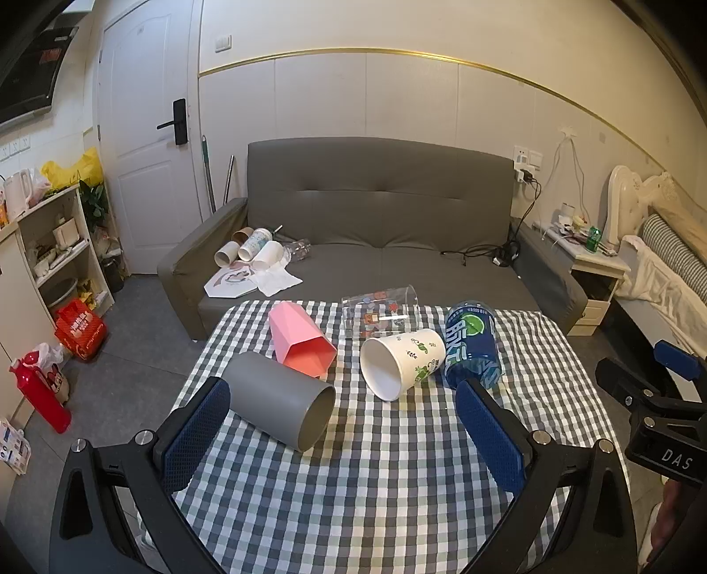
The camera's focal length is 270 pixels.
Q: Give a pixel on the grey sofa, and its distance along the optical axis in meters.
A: (376,199), 1.03 m
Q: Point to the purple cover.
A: can't see any purple cover
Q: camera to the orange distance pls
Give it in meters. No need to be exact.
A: orange not visible
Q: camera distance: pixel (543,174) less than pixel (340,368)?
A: no
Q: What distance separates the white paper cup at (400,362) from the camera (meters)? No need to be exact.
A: about 0.26 m
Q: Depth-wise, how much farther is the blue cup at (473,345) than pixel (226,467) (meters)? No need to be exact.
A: about 0.06 m
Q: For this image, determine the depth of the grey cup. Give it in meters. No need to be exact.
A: about 0.21 m
